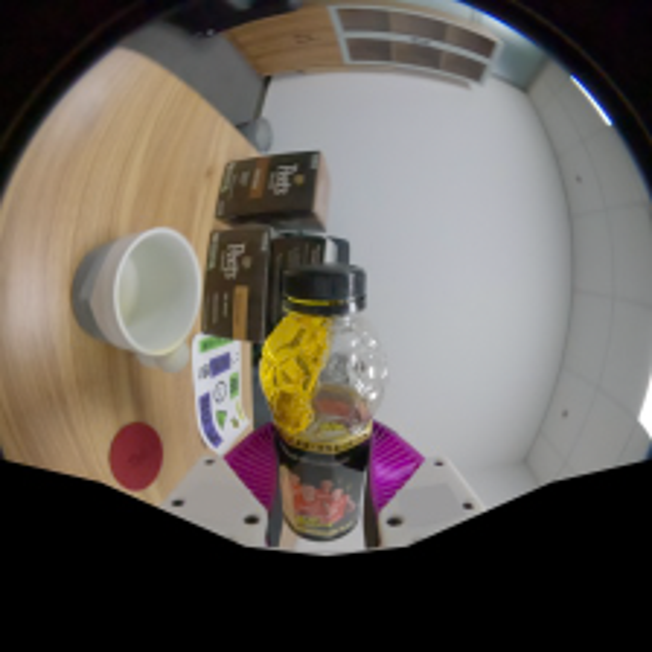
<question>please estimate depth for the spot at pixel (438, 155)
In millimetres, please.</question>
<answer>1290 mm</answer>
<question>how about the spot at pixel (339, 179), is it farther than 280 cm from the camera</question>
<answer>no</answer>
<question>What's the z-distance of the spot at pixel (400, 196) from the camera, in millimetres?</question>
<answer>1392 mm</answer>
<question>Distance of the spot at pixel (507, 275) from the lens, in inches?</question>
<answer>52.8 in</answer>
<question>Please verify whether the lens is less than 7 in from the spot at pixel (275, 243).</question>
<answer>no</answer>
